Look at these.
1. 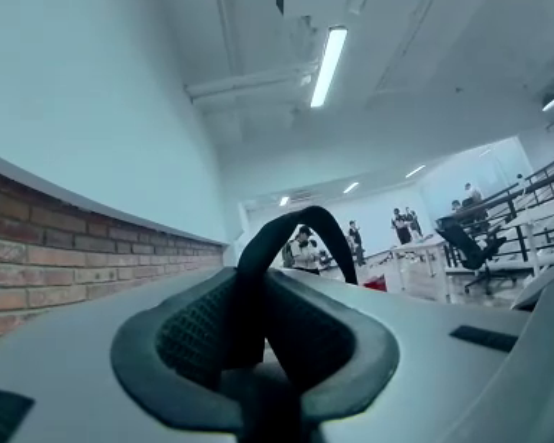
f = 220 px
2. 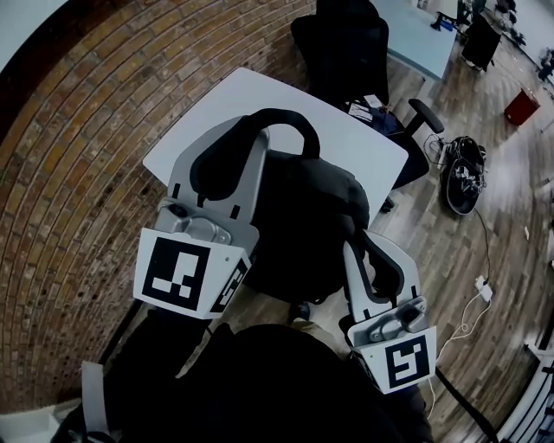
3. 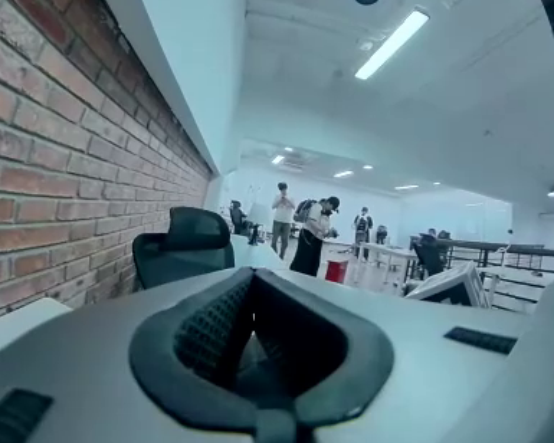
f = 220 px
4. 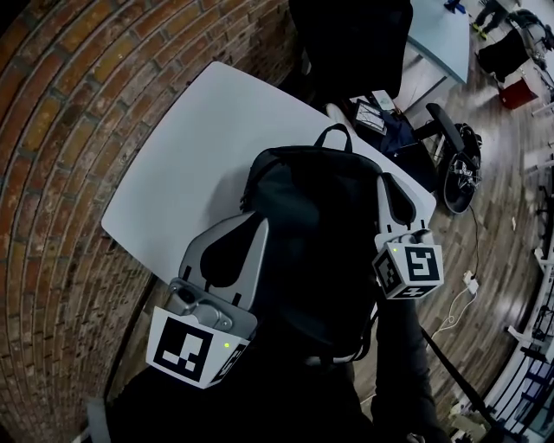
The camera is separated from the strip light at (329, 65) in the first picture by 183 cm.
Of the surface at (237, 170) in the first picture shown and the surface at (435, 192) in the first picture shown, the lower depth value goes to the surface at (237, 170) in the first picture shown.
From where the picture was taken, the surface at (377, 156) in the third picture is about 333 cm away.
